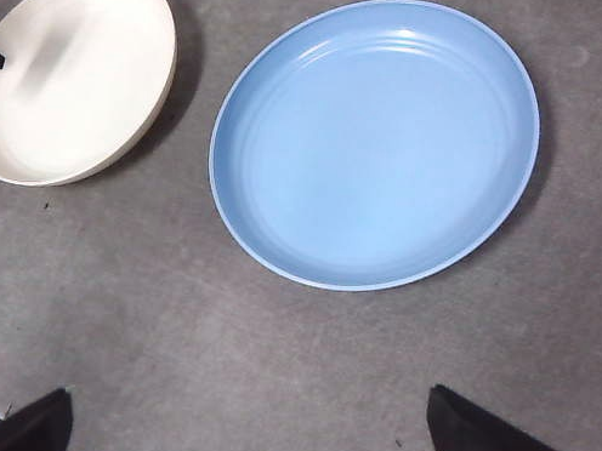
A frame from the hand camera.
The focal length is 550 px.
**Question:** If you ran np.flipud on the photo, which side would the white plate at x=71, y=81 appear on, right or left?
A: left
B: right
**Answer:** A: left

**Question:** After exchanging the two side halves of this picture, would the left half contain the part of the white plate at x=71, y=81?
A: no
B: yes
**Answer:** A: no

